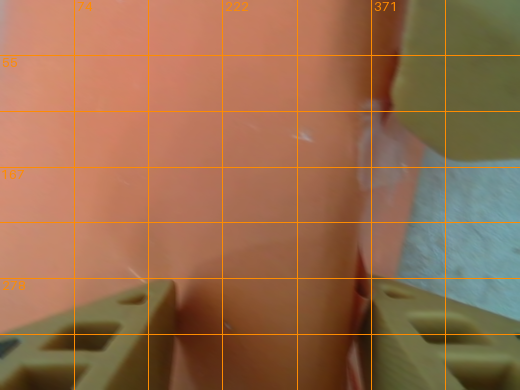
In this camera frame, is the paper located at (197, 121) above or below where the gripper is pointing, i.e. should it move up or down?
up

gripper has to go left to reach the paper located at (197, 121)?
yes

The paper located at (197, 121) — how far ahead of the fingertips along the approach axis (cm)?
2.3 centimetres

